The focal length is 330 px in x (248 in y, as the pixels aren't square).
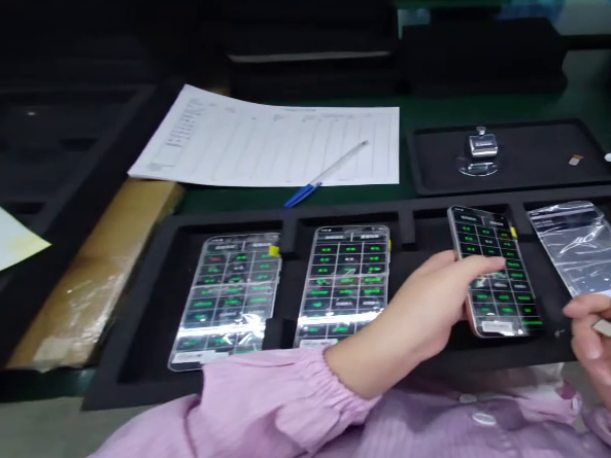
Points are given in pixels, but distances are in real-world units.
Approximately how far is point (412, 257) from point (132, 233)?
0.962ft

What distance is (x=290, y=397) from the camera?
0.606ft

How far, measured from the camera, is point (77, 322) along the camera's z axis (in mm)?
377

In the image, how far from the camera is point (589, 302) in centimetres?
15.1

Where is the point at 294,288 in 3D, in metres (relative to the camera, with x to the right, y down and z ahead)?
(-0.008, 0.073, 0.328)

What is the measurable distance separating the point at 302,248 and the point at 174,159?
0.752 feet

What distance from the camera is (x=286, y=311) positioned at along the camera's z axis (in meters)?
0.315

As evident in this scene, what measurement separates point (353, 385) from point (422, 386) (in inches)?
8.77

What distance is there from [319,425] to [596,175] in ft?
1.318

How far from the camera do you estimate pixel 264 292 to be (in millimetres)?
336

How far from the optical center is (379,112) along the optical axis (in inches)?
19.56

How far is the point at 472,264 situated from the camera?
200 mm

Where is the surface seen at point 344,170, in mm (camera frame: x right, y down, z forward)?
(48, -96, 428)

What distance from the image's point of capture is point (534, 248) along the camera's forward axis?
272 mm

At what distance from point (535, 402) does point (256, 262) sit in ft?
1.259

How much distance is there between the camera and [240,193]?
1.511ft

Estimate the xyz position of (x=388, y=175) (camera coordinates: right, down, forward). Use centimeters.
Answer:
(9.8, -8.8, 40.3)
